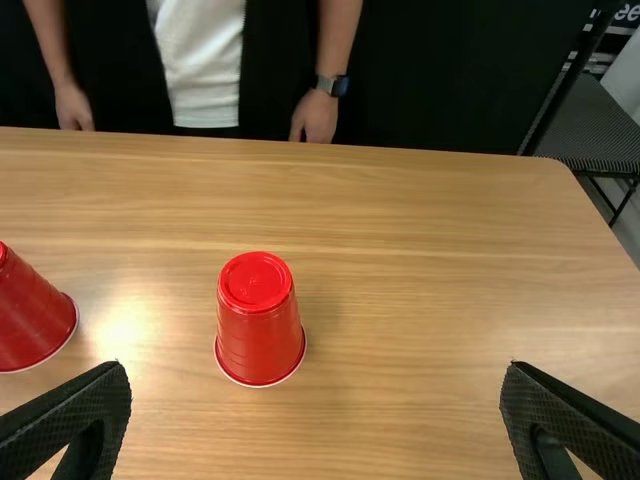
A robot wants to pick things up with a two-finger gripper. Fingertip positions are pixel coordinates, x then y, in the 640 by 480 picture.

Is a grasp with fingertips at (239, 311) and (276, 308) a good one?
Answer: No

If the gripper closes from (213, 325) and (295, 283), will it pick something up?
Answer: Yes

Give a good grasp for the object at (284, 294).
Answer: [[207, 314], [307, 305]]

